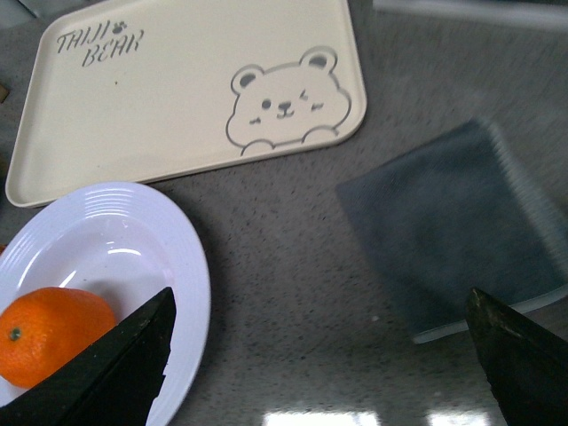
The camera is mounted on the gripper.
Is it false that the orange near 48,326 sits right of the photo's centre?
yes

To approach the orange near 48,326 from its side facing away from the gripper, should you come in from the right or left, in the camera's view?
left

